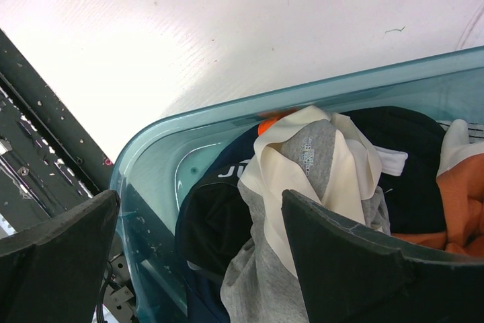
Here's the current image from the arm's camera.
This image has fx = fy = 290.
1. Do you know how far the fingertips are from the teal bin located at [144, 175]?
19.4 cm
